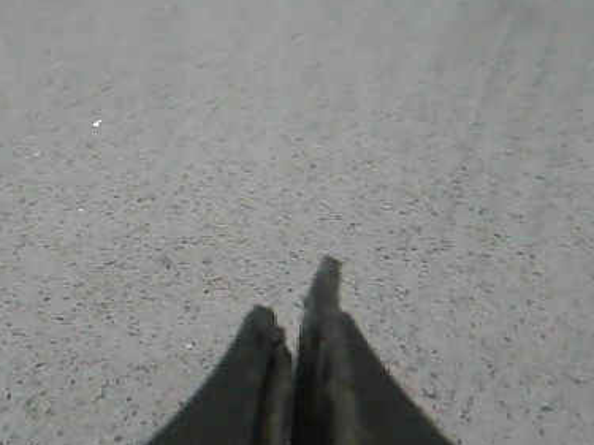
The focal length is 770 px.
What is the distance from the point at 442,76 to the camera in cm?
59.5

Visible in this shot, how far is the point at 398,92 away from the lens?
57.3cm

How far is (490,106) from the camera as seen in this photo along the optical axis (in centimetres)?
55.6

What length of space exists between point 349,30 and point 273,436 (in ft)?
1.995

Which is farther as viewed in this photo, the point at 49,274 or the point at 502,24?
the point at 502,24

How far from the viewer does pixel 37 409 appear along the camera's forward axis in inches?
12.75

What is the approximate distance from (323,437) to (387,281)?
0.305 metres

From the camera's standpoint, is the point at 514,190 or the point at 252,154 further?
the point at 252,154

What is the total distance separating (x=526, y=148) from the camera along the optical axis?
508 mm

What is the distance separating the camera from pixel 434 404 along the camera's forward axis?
32.8cm

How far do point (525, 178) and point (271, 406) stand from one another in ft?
1.338

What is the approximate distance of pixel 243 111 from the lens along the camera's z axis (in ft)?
1.780

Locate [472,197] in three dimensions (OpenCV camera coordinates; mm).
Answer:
(104, -15, 457)

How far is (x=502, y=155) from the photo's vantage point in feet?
1.632

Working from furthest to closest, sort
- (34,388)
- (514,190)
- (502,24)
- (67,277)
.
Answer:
(502,24) → (514,190) → (67,277) → (34,388)

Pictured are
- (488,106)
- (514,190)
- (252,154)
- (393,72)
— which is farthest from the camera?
(393,72)

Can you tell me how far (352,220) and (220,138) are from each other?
0.404ft

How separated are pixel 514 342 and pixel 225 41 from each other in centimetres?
38.6

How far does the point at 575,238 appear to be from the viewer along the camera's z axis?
0.426 m

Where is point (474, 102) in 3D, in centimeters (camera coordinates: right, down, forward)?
(12.9, -8.8, 56.0)

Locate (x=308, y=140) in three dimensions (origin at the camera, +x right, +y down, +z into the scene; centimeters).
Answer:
(0.7, -5.5, 51.1)

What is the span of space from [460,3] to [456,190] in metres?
0.333

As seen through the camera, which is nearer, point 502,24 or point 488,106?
point 488,106
